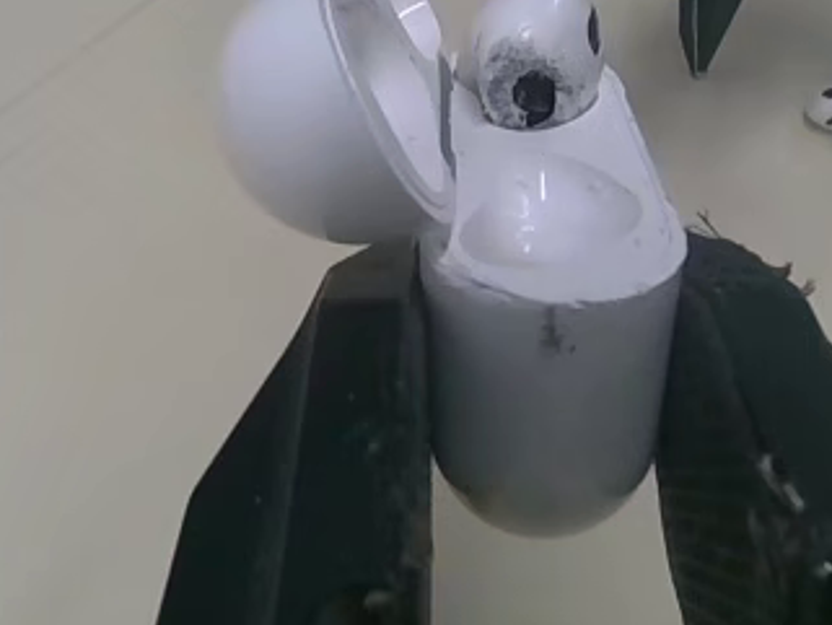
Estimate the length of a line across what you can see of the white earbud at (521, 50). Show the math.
Real size ≈ 1.1 cm
Endpoints: (470, 50), (600, 50)
Size in pixels = 600 − 470 = 130 px
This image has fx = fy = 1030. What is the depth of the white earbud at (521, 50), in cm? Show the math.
Distance from the camera = focal length × real size / size in pixels = 1030 × 1.1 / 130 = 8.7 cm
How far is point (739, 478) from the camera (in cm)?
6.4
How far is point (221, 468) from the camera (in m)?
0.066
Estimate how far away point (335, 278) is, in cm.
8.0
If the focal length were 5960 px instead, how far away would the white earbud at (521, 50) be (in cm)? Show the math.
Distance from the camera = focal length × real size / size in pixels = 5960 × 1.1 / 130 = 50.4 cm
